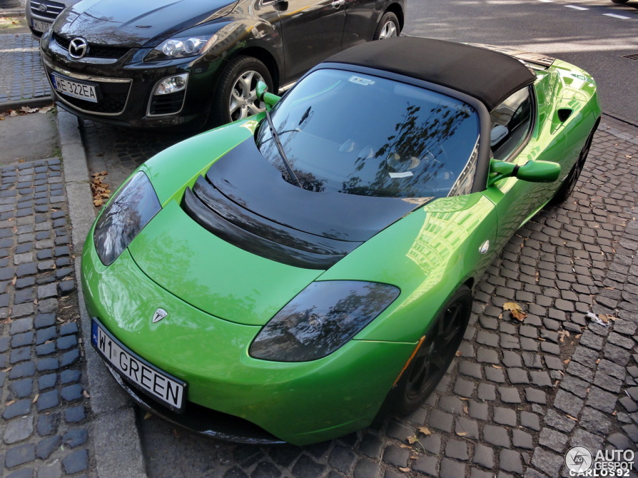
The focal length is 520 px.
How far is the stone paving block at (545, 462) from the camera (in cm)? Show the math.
Opposite edges: (532, 456), (560, 468)
Physical size: about 14.2 cm
Apparent size = sqrt((560 - 532)^2 + (468 - 456)^2) = 30 px
Distance = focal length * physical size / apparent size = 520 * 14.2 / 30 = 246.1 cm
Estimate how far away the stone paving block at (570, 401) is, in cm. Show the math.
Opposite edges: (555, 397), (581, 409)
Physical size: about 14.7 cm
Apparent size = sqrt((581 - 555)^2 + (409 - 397)^2) = 29 px
Distance = focal length * physical size / apparent size = 520 * 14.7 / 29 = 263.6 cm
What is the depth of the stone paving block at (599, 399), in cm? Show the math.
Opposite edges: (588, 394), (615, 406)
Physical size: about 15.2 cm
Apparent size = sqrt((615 - 588)^2 + (406 - 394)^2) = 30 px
Distance = focal length * physical size / apparent size = 520 * 15.2 / 30 = 263.5 cm
